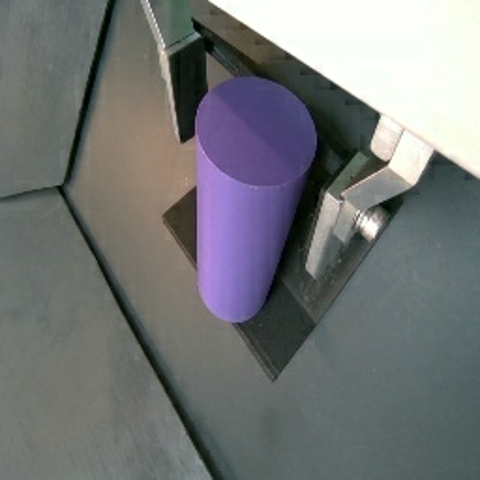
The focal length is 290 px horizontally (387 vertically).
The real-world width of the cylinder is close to four centimetres.
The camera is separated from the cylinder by eleven centimetres.
